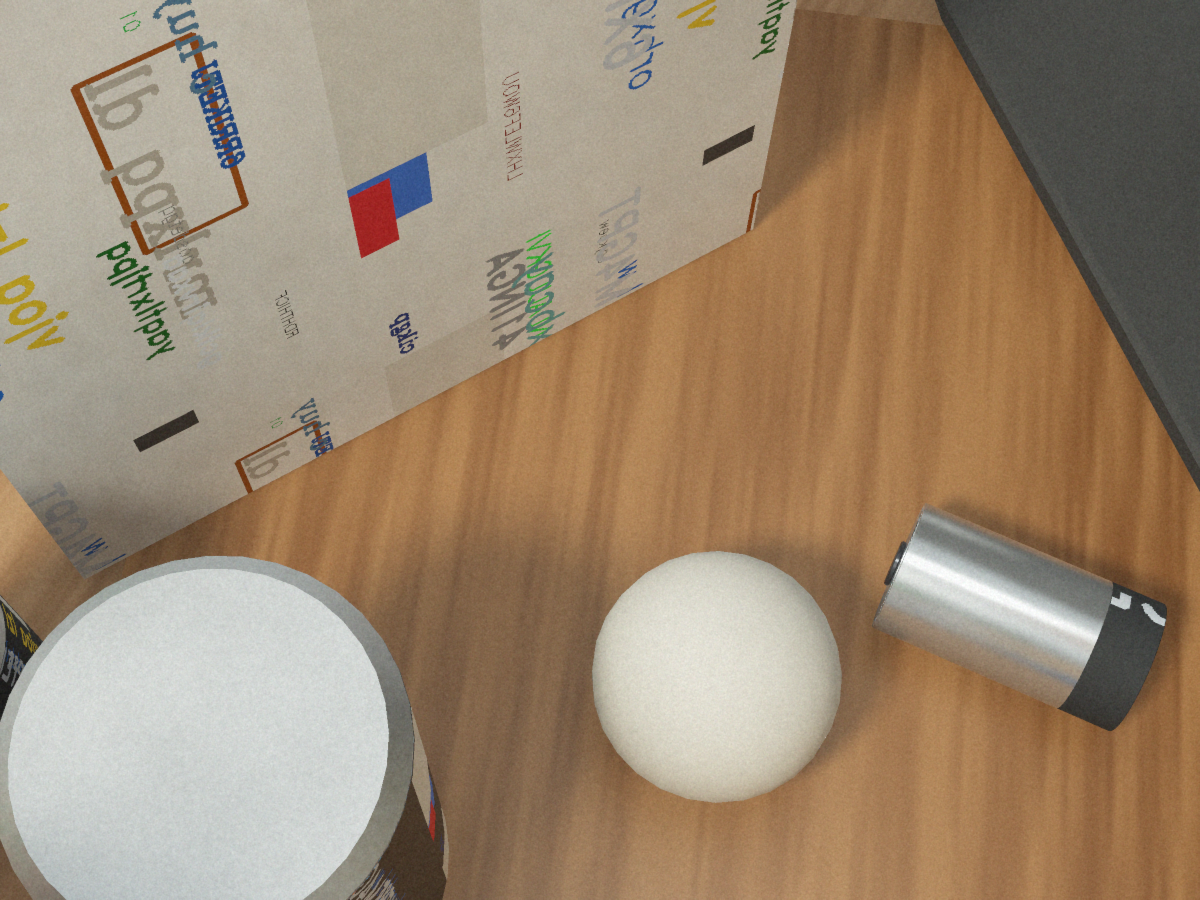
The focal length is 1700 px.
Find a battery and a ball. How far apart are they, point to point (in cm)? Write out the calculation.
Battery: at (1021, 617), depth ≈ 39.3 cm
Ball: at (716, 677), depth ≈ 36.1 cm
Gap in the image plane ≈ 7.3 cm
Depth gap = 39.3 − 36.1 = 3.2 cm
Straight-line distance = √(gap in the image plane² + depth gap²) = √(7.3² + 3.2²) = 8.0 cm
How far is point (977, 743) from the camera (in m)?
0.413
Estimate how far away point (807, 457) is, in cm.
44.3
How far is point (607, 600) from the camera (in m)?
0.426
